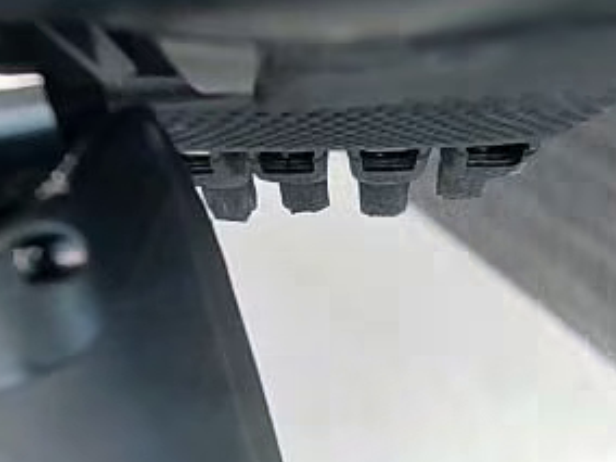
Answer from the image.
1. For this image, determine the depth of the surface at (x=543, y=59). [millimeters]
I'd say 64 mm.
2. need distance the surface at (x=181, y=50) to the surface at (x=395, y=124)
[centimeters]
Looks like 2.9 cm.
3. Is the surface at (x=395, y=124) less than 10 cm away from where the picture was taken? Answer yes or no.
yes
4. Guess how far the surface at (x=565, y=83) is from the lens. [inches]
Its depth is about 2.7 in.
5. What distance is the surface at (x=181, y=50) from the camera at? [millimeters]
It's about 65 mm away.
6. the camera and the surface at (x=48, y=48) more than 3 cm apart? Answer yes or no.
yes
